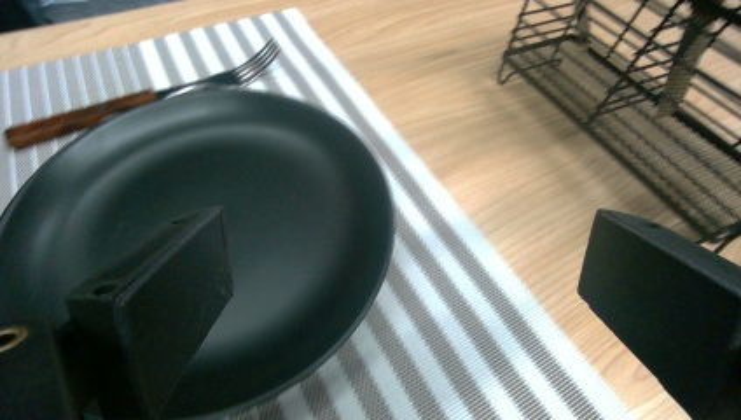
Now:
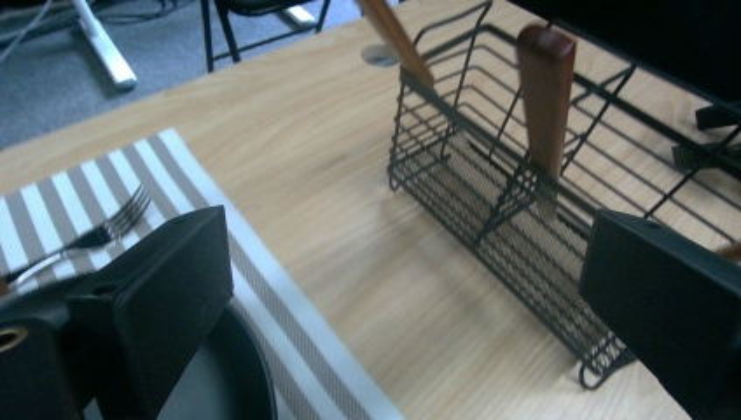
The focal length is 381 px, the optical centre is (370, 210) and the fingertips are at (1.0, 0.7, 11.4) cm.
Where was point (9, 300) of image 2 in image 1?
[160, 104]
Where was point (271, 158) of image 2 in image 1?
[385, 43]
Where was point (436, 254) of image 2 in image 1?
[540, 139]
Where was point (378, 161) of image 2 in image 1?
[487, 60]
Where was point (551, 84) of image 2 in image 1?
out of view
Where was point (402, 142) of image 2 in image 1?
[524, 37]
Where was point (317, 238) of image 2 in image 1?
[425, 109]
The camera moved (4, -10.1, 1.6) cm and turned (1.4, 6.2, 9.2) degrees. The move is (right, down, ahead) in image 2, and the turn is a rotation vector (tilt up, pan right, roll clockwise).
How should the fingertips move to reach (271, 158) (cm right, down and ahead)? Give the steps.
Same point in image 1: (385, 43)
Lens distortion: small
Without the rotation = (385, 43) rotated by (-1.4, -6.2, -9.2) degrees = (318, 56)
Shift in y = 56 - 158 = -102 px
Pixels from centre = 56 - 210 = -154 px
Depth = (focal length · move down - pixels from centre · move ahead) / shift = (381 · (-10.1) - (-154) · 1.6) / (-102) = (-3848.1 - (-246.4)) / (-102) = -3601.7 / (-102) = 35.3 cm
Right of the camera = (x - centre x) · depth / focal length = (271 - 370) · 35.3 / 381 = -9.2 cm
Down from the camera = (y - centre y) · depth / focal length = (158 - 210) · 35.3 / 381 = -4.8 cm
Offset = (right, down, depth) - fingertips = (-9.2, -4.8, 35.3) - (1.0, 0.7, 11.4) = (-10.2, -5.5, 23.9) cm
Would the fingertips close on that exact spot? no
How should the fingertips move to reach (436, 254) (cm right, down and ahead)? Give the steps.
Same point in image 1: (540, 139)
Lens distortion: small
Without the rotation = (540, 139) rotated by (-1.4, -6.2, -9.2) degrees = (480, 129)
Shift in y = 129 - 254 = -125 px
Pixels from centre = 129 - 210 = -81 px
Depth = (focal length · move down - pixels from centre · move ahead) / shift = (381 · (-10.1) - (-81) · 1.6) / (-125) = (-3848.1 - (-129.6)) / (-125) = -3718.5 / (-125) = 29.7 cm
Right of the camera = (x - centre x) · depth / focal length = (436 - 370) · 29.7 / 381 = 5.1 cm
Down from the camera = (y - centre y) · depth / focal length = (254 - 210) · 29.7 / 381 = 3.4 cm
Offset = (right, down, depth) - fingertips = (5.1, 3.4, 29.7) - (1.0, 0.7, 11.4) = (4.1, 2.7, 18.3) cm
Would the fingertips close on that exact spot? no
